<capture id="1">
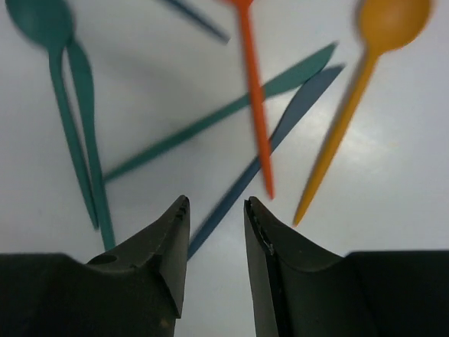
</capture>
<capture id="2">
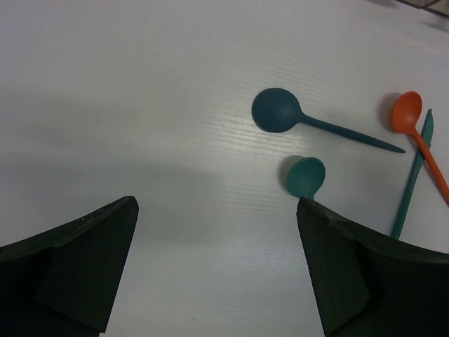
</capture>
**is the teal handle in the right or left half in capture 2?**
right

